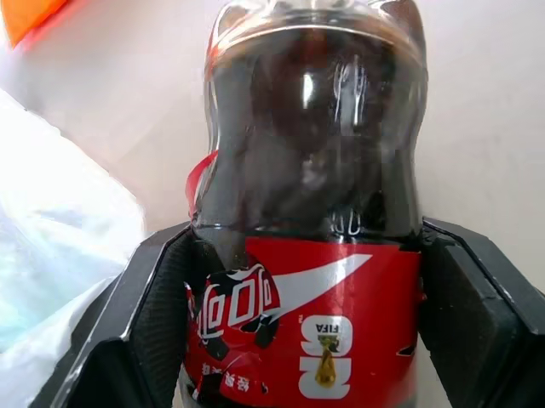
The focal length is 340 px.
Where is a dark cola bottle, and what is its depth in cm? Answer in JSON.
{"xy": [307, 220], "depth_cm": 7.0}
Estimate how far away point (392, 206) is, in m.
0.071
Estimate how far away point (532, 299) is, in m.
0.059
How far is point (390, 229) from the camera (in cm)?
7.1
